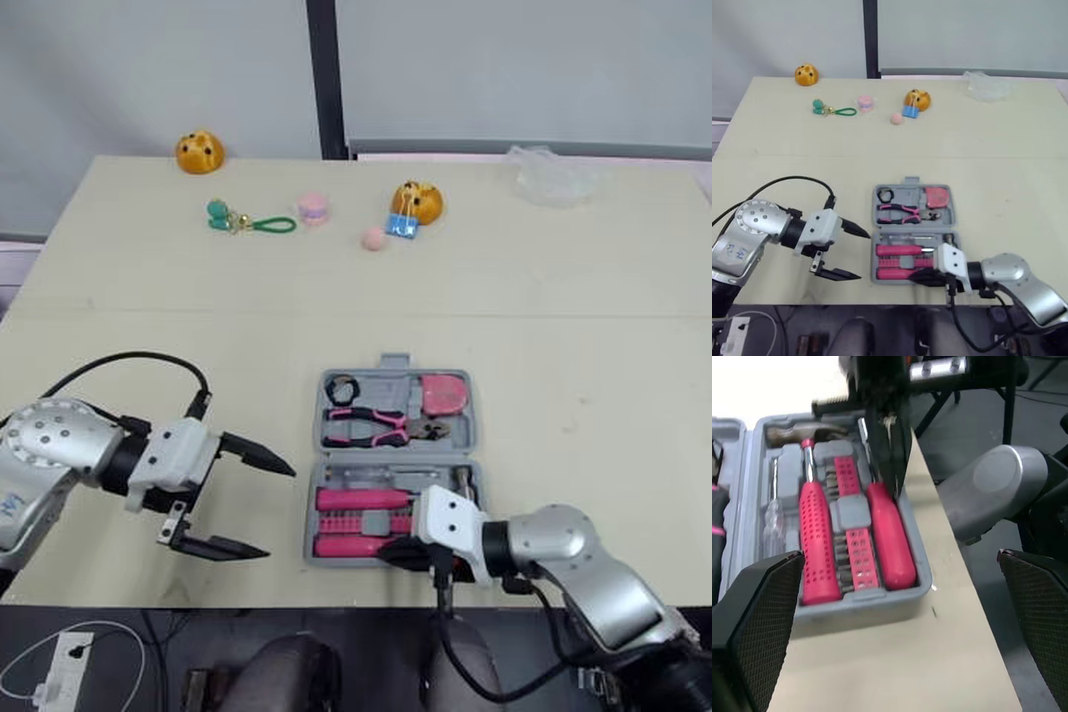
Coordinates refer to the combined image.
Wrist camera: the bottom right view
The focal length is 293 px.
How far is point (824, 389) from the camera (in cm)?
34.1
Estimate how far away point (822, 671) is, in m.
0.17
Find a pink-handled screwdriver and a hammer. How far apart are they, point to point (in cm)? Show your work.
Pink-handled screwdriver: at (887, 534), depth ≈ 20.6 cm
Hammer: at (816, 541), depth ≈ 20.5 cm
Offset across the image ≈ 5.1 cm
Depth offset = 20.6 - 20.5 = 0.1 cm
Distance = √(offset across the image² + depth offset²) = √(5.1² + 0.1²) = 5.1 cm
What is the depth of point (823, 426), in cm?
26.8
